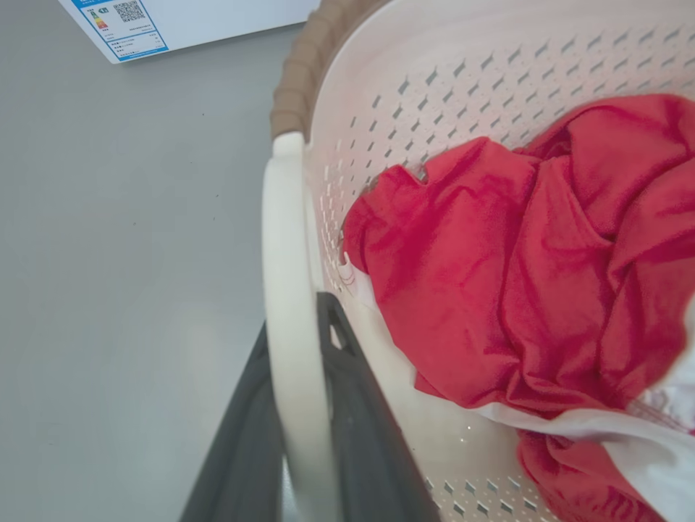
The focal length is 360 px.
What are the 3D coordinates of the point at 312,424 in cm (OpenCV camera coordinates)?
(-0.7, 3.0, 6.7)

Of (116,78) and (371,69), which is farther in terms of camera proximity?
(116,78)

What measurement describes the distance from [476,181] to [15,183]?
321 millimetres

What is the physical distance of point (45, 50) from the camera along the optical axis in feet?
0.808

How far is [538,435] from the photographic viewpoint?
0.183 m

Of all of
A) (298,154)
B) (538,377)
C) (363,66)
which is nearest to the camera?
(298,154)

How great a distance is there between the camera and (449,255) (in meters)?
0.216

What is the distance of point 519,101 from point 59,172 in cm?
30.4

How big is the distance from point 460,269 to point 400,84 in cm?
10.9

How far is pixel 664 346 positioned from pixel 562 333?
0.135 feet

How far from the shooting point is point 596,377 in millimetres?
186

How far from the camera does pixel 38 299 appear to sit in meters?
0.228

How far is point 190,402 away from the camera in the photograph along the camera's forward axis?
0.229m

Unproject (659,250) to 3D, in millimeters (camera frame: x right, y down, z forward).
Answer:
(140, -5, 172)

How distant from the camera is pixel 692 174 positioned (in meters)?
0.175

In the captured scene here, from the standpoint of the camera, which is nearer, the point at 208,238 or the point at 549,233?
the point at 549,233

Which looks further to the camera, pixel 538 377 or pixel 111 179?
pixel 111 179

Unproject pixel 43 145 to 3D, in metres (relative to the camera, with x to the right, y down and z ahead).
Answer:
(-0.228, -0.087, 0.240)

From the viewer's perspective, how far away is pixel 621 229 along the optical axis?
7.15 inches

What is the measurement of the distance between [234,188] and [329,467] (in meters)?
0.215

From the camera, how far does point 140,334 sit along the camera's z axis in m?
0.231

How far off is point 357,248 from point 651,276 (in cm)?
14.0

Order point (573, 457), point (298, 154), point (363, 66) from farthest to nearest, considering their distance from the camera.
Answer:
1. point (573, 457)
2. point (363, 66)
3. point (298, 154)
